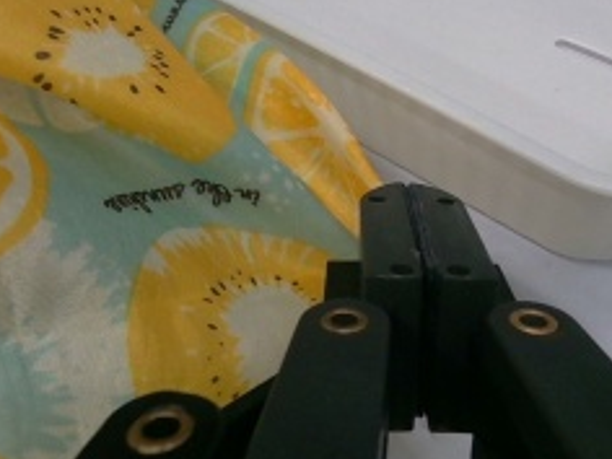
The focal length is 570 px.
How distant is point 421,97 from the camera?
4.94 inches

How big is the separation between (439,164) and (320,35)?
0.04 meters

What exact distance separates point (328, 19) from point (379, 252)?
13.6cm

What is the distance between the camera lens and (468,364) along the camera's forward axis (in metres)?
0.08

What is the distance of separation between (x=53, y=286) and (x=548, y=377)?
0.09 m

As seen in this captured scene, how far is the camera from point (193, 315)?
0.12 m

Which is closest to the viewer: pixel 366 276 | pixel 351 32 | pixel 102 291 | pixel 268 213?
pixel 366 276

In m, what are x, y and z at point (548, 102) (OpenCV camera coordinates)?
(0.072, -0.038, 0.161)

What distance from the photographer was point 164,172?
138mm

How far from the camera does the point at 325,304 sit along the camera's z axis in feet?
0.25

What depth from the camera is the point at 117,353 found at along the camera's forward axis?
10.8 centimetres

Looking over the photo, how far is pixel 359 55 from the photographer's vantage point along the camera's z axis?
135mm

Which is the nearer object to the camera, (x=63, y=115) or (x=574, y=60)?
(x=63, y=115)

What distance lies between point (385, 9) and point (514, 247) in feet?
0.33

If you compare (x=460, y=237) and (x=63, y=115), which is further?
(x=63, y=115)

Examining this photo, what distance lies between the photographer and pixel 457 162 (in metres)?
0.14

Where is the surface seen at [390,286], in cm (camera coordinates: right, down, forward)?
(1.2, 0.8, 7.9)

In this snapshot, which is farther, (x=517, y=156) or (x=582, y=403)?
(x=517, y=156)

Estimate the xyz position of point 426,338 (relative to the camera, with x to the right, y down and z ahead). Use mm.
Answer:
(18, 16, 81)

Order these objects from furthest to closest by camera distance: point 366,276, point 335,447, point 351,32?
point 351,32, point 366,276, point 335,447

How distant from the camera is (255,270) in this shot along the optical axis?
12.7 centimetres

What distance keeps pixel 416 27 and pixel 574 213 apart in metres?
0.10
